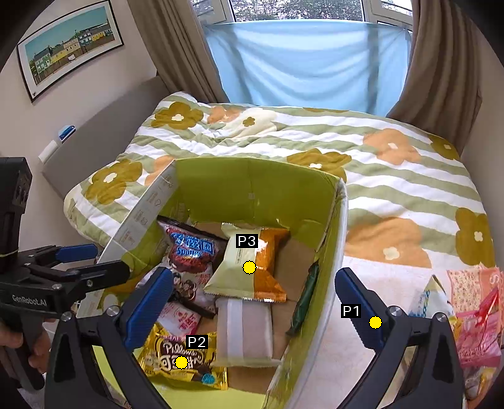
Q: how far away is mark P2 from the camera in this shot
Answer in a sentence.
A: From the lens, mark P2 is about 15.6 centimeters away.
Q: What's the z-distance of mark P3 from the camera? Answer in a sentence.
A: In camera coordinates, mark P3 has a depth of 22.0 centimeters.
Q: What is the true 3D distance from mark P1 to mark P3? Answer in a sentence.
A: The actual distance between mark P1 and mark P3 is close to 16.8 centimeters.
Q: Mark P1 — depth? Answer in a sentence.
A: The camera sees mark P1 at a depth of 6.2 centimeters.
